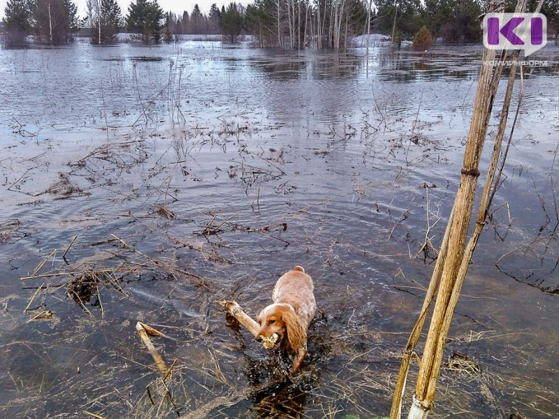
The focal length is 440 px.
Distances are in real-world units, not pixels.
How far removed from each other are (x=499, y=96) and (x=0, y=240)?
1585 cm

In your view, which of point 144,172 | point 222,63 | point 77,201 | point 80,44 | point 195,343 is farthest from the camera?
point 80,44

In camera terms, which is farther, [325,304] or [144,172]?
[144,172]

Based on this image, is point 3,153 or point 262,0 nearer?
point 3,153

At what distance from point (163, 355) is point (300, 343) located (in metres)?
1.22

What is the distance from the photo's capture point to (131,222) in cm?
616

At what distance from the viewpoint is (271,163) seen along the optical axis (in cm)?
884

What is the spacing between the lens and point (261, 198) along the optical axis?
23.2ft

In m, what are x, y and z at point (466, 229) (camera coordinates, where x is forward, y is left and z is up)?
(1.63, -0.69, -0.07)

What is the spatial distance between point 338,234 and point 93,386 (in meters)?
3.53

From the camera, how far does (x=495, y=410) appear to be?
3.19m

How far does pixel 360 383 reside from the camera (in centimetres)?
342

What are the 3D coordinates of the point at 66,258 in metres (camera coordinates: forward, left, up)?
(5.18, 2.51, -0.58)

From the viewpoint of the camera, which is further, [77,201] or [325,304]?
[77,201]

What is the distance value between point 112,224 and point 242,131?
5.83 m

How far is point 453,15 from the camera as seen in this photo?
46375mm

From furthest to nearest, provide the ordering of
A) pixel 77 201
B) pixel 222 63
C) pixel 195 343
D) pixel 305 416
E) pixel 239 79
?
pixel 222 63 > pixel 239 79 > pixel 77 201 > pixel 195 343 > pixel 305 416

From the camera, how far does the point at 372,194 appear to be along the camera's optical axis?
720 cm

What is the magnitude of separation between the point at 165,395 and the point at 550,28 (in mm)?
52867

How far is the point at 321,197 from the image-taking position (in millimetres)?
7129

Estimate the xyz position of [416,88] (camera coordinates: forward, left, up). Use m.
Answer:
(18.09, -5.61, 4.98)

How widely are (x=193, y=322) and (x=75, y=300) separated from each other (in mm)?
1287

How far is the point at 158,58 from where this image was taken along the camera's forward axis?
31.7m
